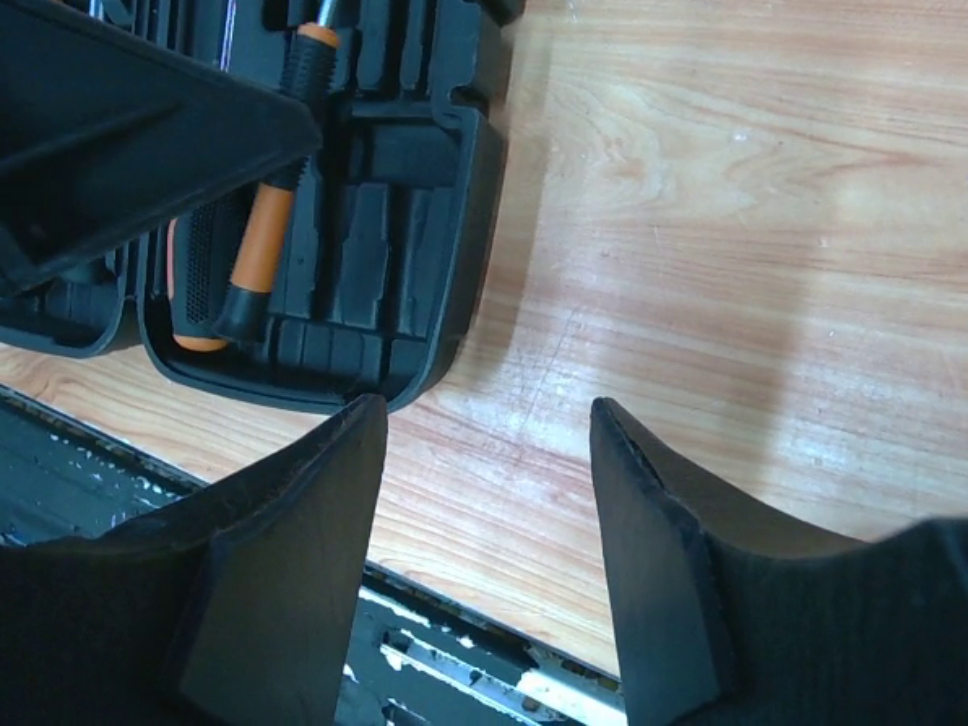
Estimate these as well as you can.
In image coordinates, the black tool case at [390, 237] lies on the following side of the gripper: left.
From the camera's view, the small screwdriver at [314, 47] is located, with respect to the hand, on the left.
Sliding the black tool case at [390, 237] over to the small screwdriver at [314, 47] would move it in the image in this vertical direction: up.
